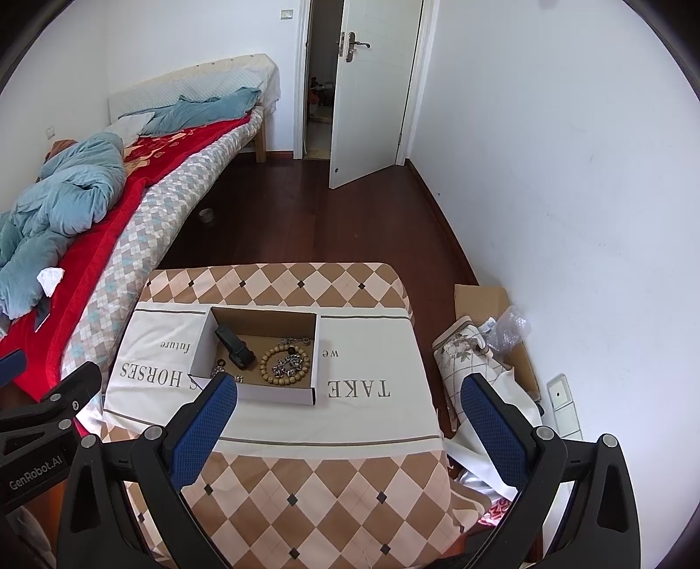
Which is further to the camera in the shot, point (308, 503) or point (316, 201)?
point (316, 201)

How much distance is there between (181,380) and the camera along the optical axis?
373mm

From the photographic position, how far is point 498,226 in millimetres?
958

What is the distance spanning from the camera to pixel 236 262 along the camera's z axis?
120.0 centimetres

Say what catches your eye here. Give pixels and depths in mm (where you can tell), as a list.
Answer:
- wooden bead bracelet (267,357)
- bed (145,210): 635 mm
- shallow open cardboard box (280,392): 339 mm
- silver chain (287,366)
- white door (372,92): 1366 mm
- cloth-covered table (333,473): 316 mm

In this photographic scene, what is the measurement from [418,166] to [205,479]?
2.16m

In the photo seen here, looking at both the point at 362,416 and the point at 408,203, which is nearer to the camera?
the point at 362,416

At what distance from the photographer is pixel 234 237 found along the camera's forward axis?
1316 millimetres

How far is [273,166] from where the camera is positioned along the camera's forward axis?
193.1 cm

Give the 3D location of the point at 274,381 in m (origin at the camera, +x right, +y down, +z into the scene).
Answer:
(-0.114, 0.128, 0.392)

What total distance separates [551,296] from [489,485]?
58.6cm

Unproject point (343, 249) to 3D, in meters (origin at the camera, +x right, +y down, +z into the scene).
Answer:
(-0.023, -0.236, 1.318)

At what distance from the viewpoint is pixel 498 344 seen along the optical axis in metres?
0.82

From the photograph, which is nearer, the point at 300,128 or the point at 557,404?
the point at 557,404

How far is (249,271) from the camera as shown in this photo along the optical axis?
21.46 inches

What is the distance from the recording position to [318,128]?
273.3cm

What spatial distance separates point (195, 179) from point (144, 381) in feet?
2.63

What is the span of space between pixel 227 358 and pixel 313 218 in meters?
1.19
